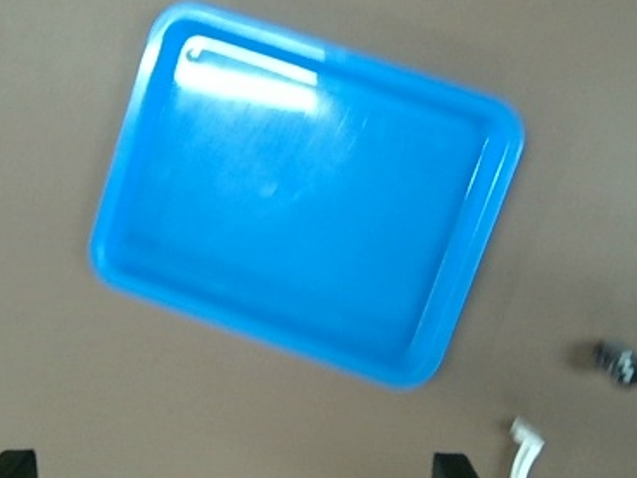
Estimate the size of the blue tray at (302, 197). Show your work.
Real size ≈ 33.1 cm
Edge pixels: (121, 135), (480, 254)
Size in the image = sqrt((480 - 121)^2 + (254 - 135)^2) = 378 px
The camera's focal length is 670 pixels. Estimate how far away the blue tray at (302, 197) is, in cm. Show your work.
Depth = focal length * real size / size in the image = 670 * 33.1 / 378 = 58.7 cm
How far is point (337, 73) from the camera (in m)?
0.582
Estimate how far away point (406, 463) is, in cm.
63.3
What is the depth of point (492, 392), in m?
0.615
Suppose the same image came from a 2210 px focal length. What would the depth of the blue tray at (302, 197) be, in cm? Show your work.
Depth = focal length * real size / size in the image = 2210 * 33.1 / 378 = 193.5 cm
